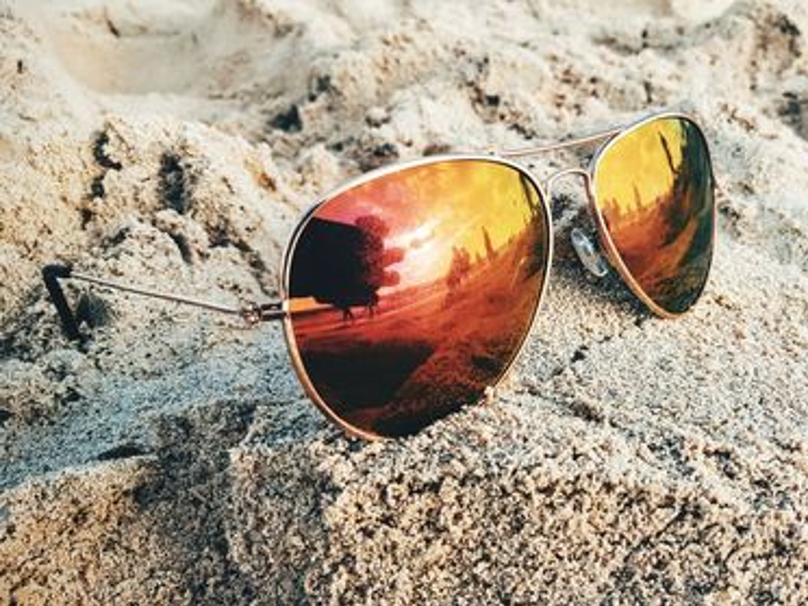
How wide is the lens rim located at (357, 183), for grasping purposes, in centimetres? ~6.2 cm.
